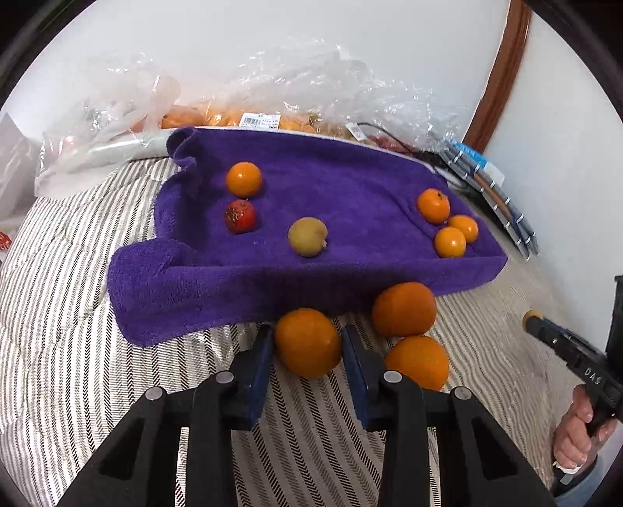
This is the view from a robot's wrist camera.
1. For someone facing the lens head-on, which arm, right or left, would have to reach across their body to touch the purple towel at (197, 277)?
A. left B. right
A. left
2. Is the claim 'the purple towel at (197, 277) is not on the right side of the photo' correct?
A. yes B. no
A. yes
